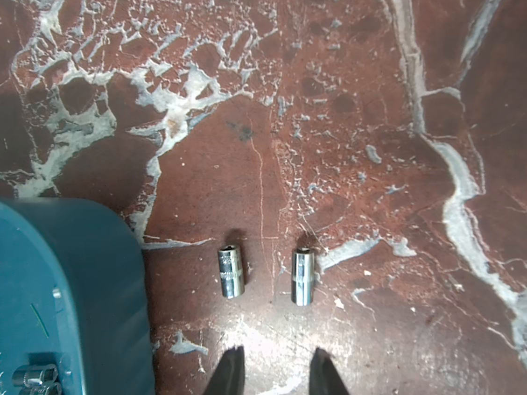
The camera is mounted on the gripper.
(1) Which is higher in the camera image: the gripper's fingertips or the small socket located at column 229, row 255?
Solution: the small socket located at column 229, row 255
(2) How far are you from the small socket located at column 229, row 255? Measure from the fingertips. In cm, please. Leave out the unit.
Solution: 8.1
